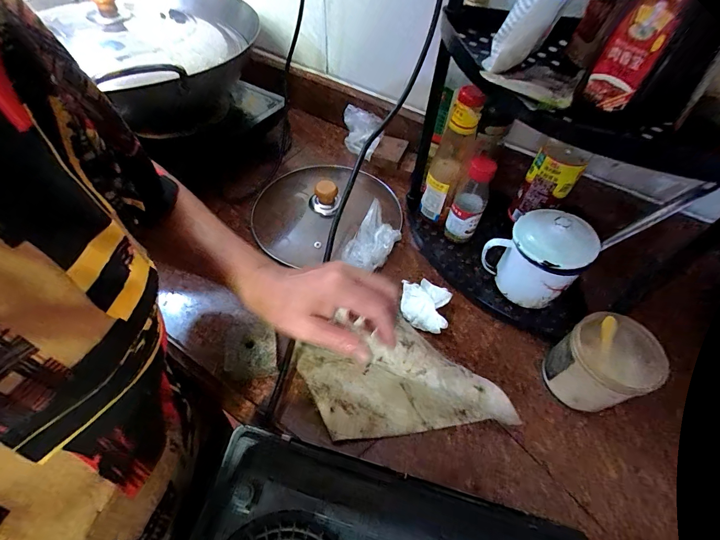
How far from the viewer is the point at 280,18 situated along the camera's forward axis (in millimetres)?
630

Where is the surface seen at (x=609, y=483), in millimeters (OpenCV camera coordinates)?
(261, 224, 363)

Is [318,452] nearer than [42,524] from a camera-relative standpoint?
No

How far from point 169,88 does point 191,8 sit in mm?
248

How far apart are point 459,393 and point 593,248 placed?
0.232 m

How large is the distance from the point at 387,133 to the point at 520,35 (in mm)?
390

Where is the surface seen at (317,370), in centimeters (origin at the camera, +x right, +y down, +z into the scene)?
(-5.0, 11.8, 40.9)

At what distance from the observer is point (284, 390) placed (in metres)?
0.403

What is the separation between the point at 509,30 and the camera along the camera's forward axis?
0.300 meters

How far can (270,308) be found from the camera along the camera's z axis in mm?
285

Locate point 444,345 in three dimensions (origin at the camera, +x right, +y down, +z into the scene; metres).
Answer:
(0.109, 0.097, 0.447)

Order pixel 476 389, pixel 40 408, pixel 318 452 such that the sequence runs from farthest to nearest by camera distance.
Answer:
pixel 476 389 → pixel 318 452 → pixel 40 408

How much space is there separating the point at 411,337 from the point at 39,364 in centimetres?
31.3

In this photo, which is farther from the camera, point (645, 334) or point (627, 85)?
point (645, 334)

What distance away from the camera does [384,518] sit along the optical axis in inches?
10.80

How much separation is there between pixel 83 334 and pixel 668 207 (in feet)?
1.712

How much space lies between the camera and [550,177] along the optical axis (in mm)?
478

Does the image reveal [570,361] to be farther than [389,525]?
Yes

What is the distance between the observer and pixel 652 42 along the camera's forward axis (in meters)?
0.239

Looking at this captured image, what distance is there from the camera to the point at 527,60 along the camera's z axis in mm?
380

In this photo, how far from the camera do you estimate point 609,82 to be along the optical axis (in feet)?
0.880

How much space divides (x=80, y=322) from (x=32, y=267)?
3.4 centimetres

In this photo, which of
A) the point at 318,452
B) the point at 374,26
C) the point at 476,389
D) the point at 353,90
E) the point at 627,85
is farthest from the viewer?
the point at 353,90
